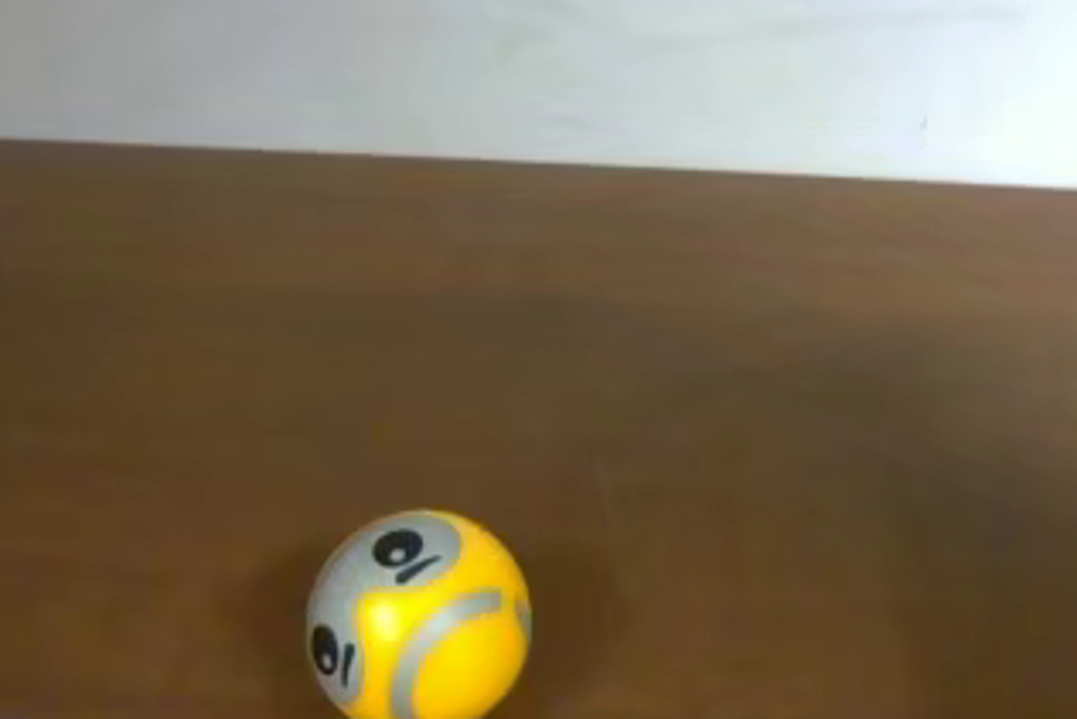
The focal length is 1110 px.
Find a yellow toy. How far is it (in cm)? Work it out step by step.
Position in the image: (420, 601)
Edges: (308, 625), (529, 625)
Size in pixels = 529 - 308 = 221 px
True size ≈ 5.7 cm
Distance = focal length * true size / size in pixels = 1110 * 5.7 / 221 = 28.6 cm
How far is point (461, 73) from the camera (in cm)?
59.8
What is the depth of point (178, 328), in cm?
46.8
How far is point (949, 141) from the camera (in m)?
0.60
